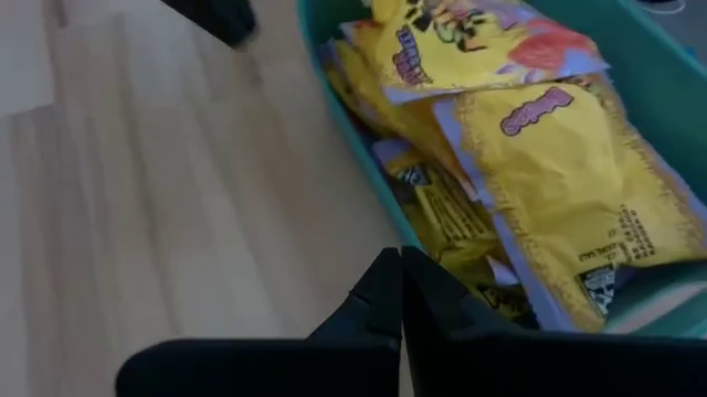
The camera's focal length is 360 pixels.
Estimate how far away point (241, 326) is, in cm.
13.5
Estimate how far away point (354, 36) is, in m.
0.14
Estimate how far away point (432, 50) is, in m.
0.11
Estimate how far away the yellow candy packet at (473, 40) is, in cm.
12.4
